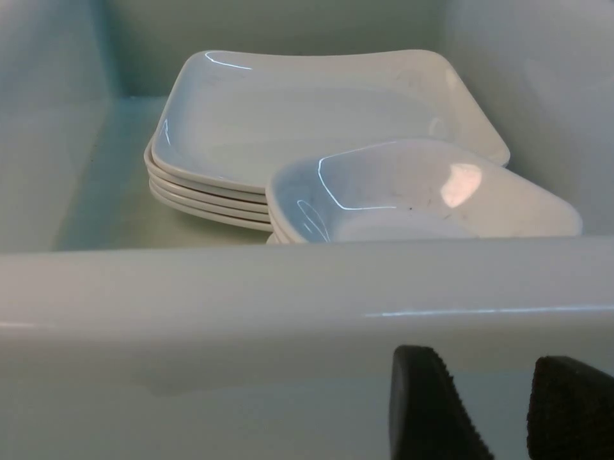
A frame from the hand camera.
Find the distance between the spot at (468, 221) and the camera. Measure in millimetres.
Around 302 millimeters.
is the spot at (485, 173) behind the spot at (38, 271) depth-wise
yes
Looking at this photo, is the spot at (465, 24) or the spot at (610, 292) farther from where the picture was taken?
The more distant is the spot at (465, 24).
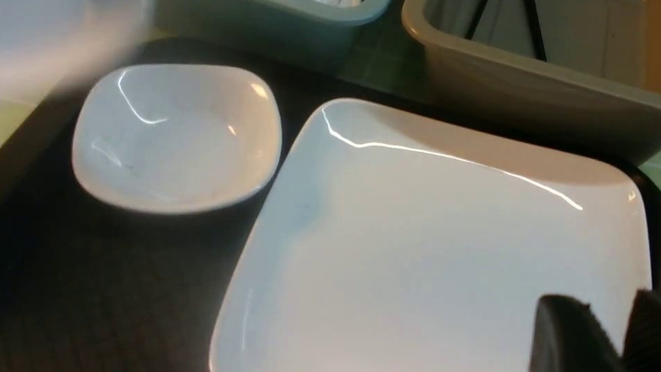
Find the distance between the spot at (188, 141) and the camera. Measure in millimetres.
Around 441 millimeters.
